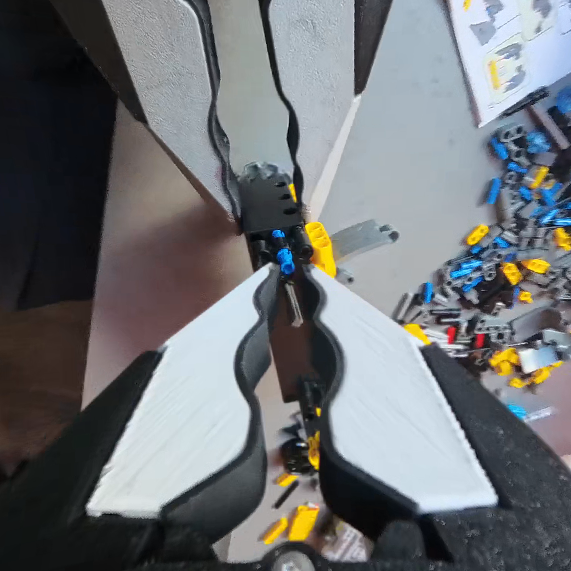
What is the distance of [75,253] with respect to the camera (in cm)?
37.6

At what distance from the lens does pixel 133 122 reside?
0.755 feet

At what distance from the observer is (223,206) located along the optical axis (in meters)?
0.168

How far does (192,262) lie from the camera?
10.85 inches

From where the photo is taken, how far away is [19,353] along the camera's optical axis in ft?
3.460

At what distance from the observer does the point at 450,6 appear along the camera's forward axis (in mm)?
225

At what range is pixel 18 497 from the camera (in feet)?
0.207

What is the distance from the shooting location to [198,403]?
0.263 feet

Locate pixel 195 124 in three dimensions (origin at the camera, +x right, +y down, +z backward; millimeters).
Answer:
(-30, -53, -143)

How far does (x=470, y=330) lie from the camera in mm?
342
